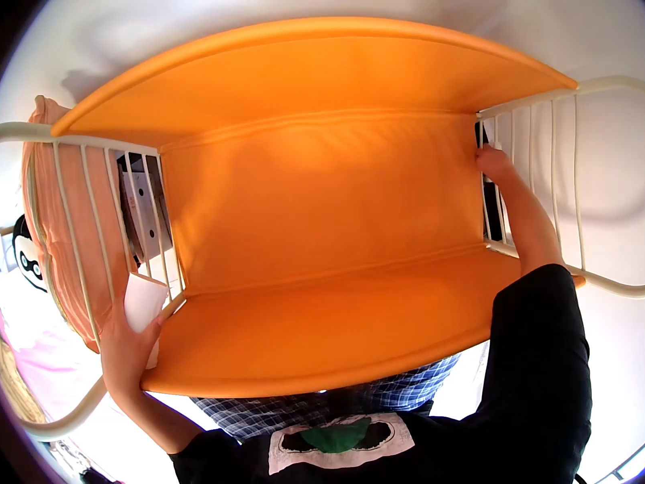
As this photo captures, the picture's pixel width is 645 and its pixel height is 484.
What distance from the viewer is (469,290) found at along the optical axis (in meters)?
0.300

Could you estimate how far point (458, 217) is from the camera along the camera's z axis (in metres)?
0.509

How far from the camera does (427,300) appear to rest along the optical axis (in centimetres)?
30.5

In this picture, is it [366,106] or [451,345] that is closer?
[451,345]

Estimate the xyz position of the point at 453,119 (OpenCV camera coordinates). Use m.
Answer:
(0.296, -0.283, 0.458)

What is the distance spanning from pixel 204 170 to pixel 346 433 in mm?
506

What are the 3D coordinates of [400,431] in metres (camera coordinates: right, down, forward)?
(0.077, 0.206, 0.198)

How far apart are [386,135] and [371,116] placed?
0.052 metres

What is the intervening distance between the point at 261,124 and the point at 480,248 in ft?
1.902

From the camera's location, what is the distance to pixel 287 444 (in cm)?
21.4

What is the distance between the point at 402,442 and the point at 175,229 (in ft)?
1.808

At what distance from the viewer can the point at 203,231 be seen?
483mm

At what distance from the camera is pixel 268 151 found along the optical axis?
460 mm

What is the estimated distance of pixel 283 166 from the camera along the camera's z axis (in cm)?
47.7

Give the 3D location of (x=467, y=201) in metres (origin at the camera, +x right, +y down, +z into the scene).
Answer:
(0.339, -0.094, 0.502)

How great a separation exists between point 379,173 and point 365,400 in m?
0.458

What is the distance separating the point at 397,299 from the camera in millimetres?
324

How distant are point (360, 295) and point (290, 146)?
31.2cm

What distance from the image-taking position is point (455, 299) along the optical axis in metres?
0.289
